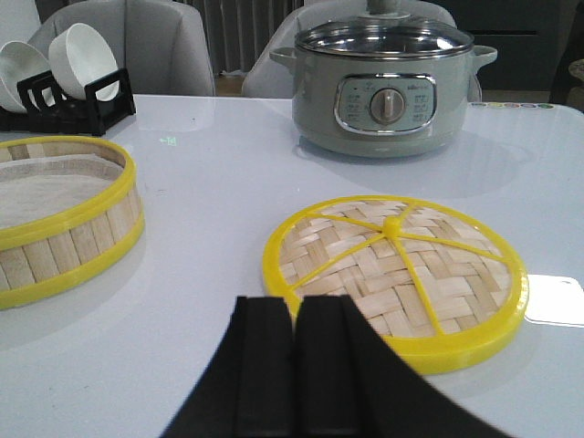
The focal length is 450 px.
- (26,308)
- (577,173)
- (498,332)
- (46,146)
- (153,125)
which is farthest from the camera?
(153,125)

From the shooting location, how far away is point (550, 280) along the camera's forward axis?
1.265 ft

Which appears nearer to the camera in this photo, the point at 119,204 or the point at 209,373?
the point at 209,373

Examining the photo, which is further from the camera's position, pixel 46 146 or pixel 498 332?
pixel 46 146

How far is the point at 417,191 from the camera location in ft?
1.740

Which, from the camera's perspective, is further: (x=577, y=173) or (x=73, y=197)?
(x=577, y=173)

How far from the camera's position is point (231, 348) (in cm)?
9.3

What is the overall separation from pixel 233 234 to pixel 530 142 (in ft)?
1.538

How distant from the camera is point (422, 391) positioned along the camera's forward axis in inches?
3.00

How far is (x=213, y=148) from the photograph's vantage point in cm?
65.6

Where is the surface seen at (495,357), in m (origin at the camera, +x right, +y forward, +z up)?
(0.143, 0.315, -0.103)

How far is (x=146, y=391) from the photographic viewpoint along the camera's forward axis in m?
0.296

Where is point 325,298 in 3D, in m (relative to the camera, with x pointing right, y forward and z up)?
(0.009, 0.111, -0.022)

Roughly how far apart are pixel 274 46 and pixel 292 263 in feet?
2.286

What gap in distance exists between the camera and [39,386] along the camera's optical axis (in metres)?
0.300

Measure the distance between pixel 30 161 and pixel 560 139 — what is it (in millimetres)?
709

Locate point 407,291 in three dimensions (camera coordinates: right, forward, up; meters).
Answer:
(0.086, 0.329, -0.061)

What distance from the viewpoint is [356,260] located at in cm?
35.7

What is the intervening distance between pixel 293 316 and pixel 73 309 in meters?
0.181

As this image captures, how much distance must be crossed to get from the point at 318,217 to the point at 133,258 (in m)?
0.178

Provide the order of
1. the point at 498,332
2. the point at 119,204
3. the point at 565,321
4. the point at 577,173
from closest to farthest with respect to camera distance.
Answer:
the point at 498,332
the point at 565,321
the point at 119,204
the point at 577,173

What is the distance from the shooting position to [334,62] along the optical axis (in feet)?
1.778

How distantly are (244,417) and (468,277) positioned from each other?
309 mm
